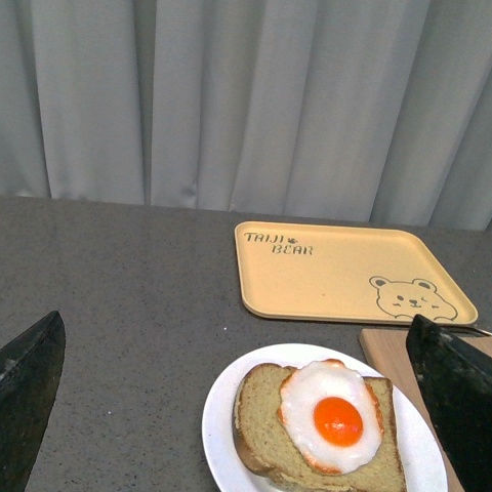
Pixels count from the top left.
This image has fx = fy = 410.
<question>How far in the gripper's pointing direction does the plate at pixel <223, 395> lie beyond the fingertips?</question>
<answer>Around 0.184 m</answer>
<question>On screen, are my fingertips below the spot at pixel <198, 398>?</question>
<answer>No</answer>
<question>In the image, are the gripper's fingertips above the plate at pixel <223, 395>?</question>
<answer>Yes</answer>
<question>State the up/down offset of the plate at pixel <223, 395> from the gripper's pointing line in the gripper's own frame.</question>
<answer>0.239 m down</answer>
